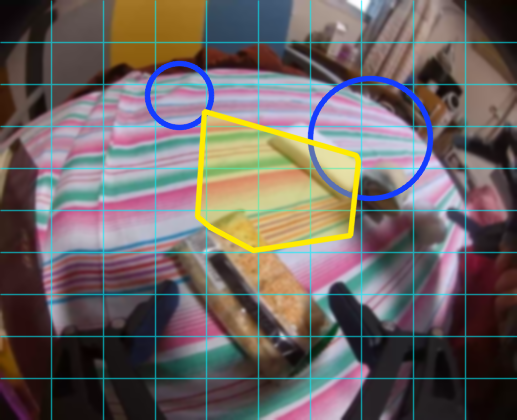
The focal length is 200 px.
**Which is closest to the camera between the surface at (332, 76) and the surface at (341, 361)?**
The closer one is the surface at (341, 361).

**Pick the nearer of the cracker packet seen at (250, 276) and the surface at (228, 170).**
The cracker packet seen at (250, 276) is nearer.

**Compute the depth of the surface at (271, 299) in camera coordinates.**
Around 4.0 inches.

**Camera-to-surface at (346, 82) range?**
Approximately 25.0 inches.

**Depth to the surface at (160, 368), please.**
Somewhere near 3.2 inches.

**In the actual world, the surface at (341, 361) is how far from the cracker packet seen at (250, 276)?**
I get 3.6 inches.

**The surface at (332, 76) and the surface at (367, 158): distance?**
Roughly 19.4 inches.

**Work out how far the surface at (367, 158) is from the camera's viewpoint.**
The surface at (367, 158) sits about 9.6 inches away.

